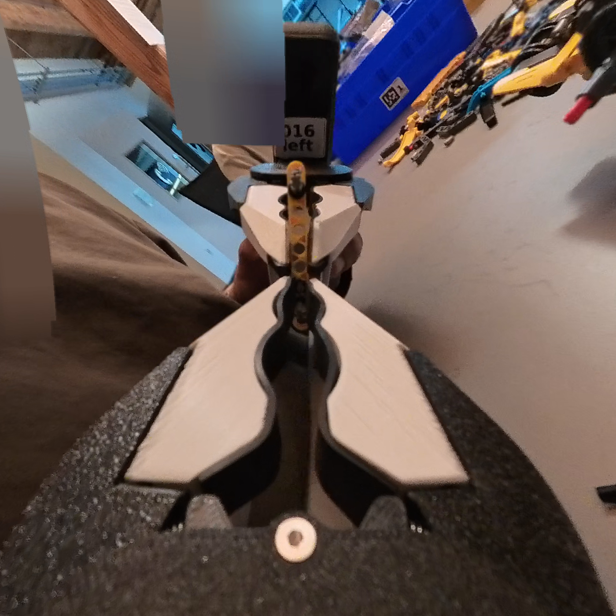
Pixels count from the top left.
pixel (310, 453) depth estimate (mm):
243
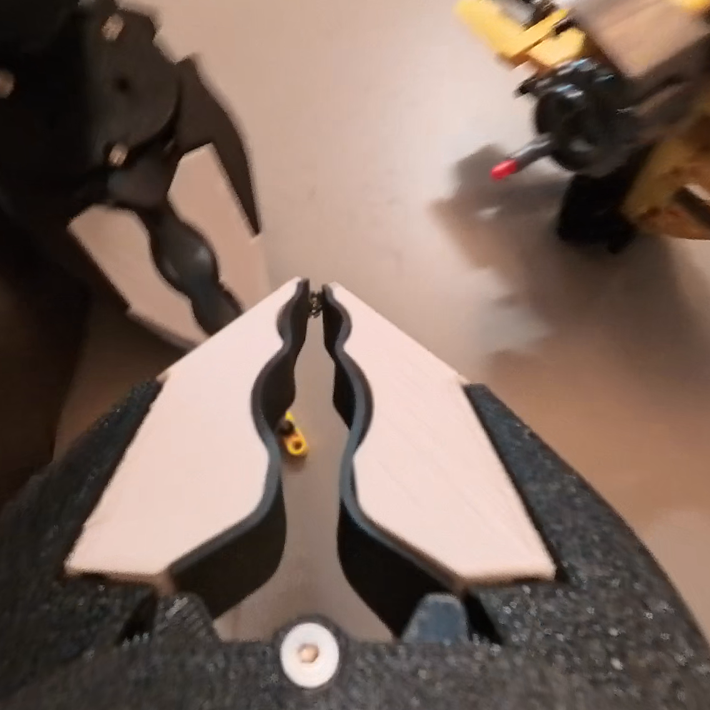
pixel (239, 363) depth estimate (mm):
99
